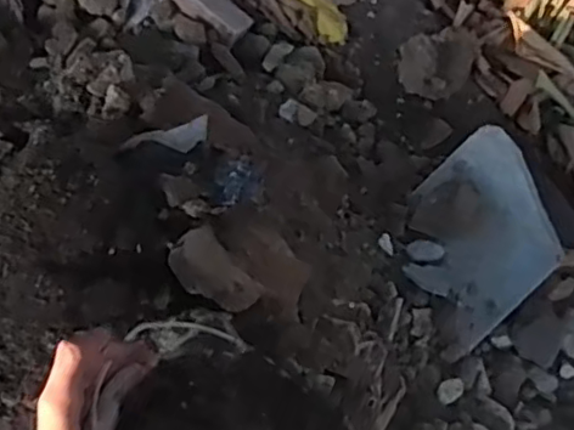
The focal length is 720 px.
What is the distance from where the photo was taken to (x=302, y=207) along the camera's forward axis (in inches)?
34.54

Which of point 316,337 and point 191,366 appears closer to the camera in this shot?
point 191,366

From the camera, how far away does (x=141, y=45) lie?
0.988m

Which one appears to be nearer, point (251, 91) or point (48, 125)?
point (48, 125)

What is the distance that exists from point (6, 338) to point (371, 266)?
420 millimetres

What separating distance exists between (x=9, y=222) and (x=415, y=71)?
60.2cm

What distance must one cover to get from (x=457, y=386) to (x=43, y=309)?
49.1cm

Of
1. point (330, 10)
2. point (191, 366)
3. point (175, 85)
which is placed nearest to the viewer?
point (191, 366)

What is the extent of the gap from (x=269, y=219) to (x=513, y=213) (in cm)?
30.9

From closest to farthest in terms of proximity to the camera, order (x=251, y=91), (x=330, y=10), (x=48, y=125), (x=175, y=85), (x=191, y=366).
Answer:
(x=191, y=366), (x=48, y=125), (x=175, y=85), (x=251, y=91), (x=330, y=10)

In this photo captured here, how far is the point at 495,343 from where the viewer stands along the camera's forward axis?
93.4 cm

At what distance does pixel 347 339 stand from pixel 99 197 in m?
0.306

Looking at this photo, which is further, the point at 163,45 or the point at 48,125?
the point at 163,45

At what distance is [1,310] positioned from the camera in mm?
658

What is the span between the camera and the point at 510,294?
3.016ft

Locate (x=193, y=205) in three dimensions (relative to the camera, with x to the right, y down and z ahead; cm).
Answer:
(-9.8, -1.0, 76.4)

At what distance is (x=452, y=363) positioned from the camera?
2.912 ft

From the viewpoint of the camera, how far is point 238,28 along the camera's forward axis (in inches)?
40.52

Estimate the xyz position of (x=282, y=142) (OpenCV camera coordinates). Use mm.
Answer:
(-5, -94, 936)

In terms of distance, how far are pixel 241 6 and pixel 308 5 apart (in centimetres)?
10.4

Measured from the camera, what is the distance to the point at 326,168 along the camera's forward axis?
3.068 feet

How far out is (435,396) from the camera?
33.59 inches

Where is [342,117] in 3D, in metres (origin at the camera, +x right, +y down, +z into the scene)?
(0.078, -0.138, 1.015)
